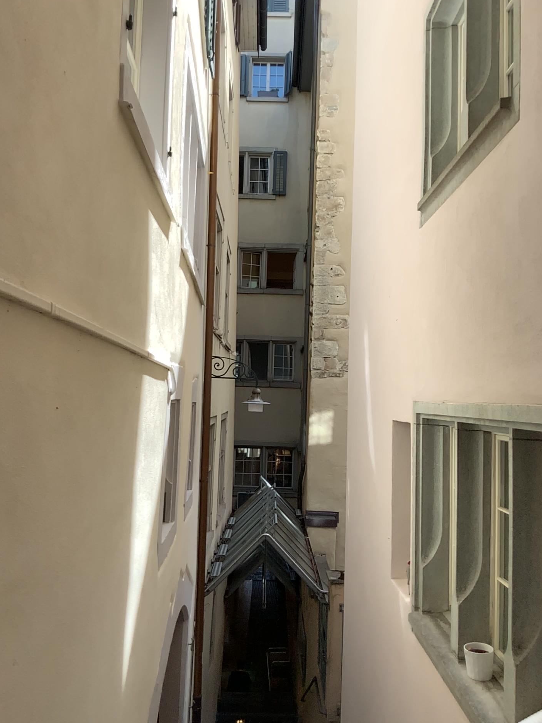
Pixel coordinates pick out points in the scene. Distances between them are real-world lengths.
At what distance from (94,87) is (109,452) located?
4.42ft

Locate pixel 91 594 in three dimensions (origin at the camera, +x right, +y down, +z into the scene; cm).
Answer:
(-66, 86, 228)

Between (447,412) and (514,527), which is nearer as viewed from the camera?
(514,527)

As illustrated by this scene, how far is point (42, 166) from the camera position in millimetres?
1600

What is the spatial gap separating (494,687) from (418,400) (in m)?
1.71

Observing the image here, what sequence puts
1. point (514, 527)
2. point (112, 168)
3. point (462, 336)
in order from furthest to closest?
point (462, 336) > point (514, 527) > point (112, 168)

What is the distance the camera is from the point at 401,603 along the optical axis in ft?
13.4

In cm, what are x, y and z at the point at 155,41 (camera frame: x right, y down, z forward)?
(-84, -233, 448)

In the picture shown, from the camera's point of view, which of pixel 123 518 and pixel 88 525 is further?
pixel 123 518

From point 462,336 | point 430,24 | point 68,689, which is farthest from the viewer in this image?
point 430,24

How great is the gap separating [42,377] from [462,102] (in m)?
2.80

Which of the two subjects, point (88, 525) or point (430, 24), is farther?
point (430, 24)

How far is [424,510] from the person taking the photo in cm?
387

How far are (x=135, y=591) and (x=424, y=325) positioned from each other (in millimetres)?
2300

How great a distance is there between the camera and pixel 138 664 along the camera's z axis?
3.35 metres

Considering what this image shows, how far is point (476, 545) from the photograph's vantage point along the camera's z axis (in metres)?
3.12

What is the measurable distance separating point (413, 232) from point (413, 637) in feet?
8.57

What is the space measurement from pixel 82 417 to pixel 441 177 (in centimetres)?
244

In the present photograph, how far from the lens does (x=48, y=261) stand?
1670mm

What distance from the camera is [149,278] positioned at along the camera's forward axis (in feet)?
10.2

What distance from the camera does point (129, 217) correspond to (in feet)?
8.76

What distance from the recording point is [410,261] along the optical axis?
430 cm

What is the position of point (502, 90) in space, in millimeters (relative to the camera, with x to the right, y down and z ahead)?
(995, -1162, 2636)
